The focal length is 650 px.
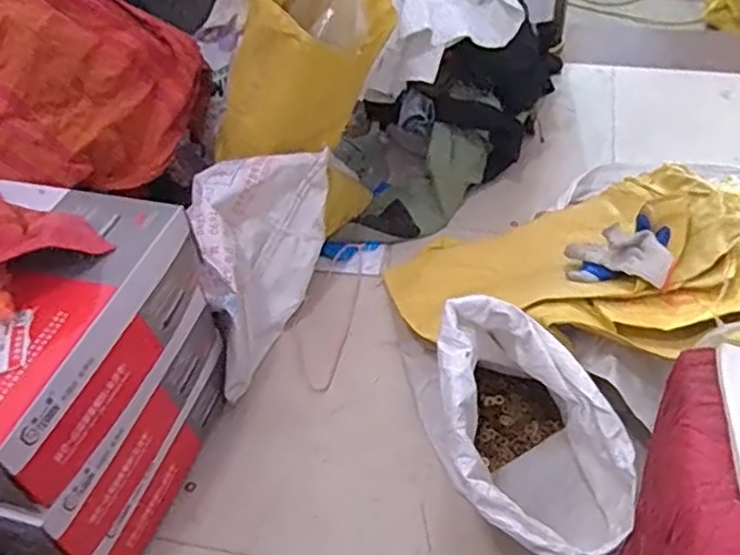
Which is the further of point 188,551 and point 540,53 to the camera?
point 540,53

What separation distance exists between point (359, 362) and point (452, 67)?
62.5cm

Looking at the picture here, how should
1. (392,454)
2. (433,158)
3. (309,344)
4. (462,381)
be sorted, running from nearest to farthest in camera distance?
(462,381) → (392,454) → (309,344) → (433,158)

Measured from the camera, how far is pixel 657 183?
129.0 centimetres

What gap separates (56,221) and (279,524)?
0.513 m

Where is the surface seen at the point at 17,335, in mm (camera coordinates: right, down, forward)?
(-373, 66, 698)

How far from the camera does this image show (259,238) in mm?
1155

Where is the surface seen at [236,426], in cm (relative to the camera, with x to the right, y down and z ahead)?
(-21.6, 24.8, 103.7)

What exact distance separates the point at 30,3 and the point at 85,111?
155mm

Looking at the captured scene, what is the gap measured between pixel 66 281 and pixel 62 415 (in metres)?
0.170

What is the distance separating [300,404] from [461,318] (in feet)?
1.231

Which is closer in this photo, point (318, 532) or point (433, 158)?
point (318, 532)

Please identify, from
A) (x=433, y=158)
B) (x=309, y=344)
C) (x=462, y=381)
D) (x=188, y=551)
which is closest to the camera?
(x=462, y=381)

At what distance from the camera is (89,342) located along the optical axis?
2.352 ft

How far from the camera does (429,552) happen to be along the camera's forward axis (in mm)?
896

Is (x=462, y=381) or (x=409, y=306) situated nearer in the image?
(x=462, y=381)

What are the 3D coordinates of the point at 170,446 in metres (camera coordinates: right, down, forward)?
(-0.288, 0.250, 0.924)

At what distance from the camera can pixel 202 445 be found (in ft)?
3.316

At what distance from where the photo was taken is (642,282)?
103.8 centimetres

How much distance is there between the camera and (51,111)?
3.288ft

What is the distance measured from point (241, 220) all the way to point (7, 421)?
566 millimetres

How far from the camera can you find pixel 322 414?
106.5 centimetres

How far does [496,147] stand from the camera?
1427 millimetres
